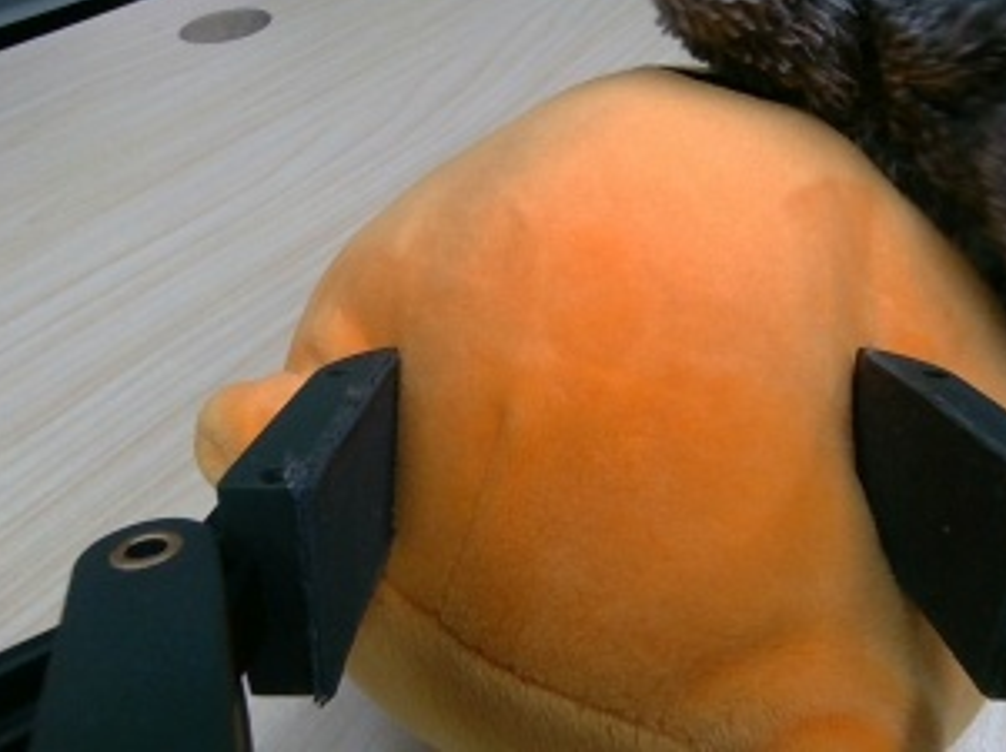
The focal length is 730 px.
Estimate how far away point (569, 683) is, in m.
0.078
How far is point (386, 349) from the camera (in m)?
0.092
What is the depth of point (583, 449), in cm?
8.2
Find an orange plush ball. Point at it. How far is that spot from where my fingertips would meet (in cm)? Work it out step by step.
Where the fingertips would meet: pixel (623, 399), depth ≈ 11.4 cm
Orange plush ball: pixel (626, 282), depth ≈ 8.6 cm
Forward = object depth − fingertip depth = 8.6 − 11.4 = -2.8 cm
Right of the fingertips ≈ -0.2 cm
Down from the fingertips ≈ -1.6 cm
Straight-line distance = √(forward² + right² + down²) = √((-2.8)² + (-0.2)² + (-1.6)²) = 3.2 cm
